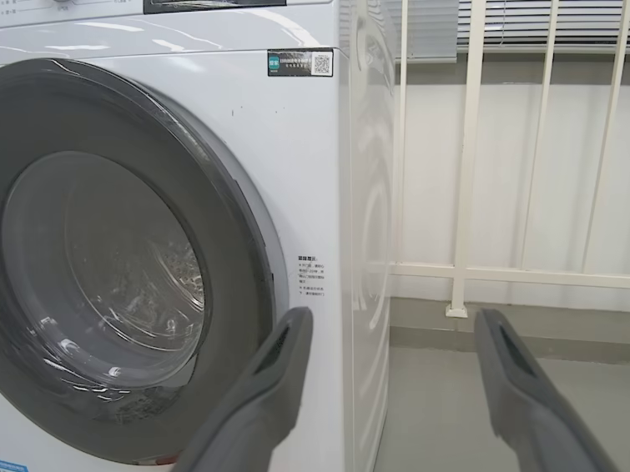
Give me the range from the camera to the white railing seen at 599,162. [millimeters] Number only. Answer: 1084
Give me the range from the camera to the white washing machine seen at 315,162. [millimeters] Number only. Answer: 431
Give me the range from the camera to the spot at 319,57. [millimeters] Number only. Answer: 409
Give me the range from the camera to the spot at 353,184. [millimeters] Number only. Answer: 467
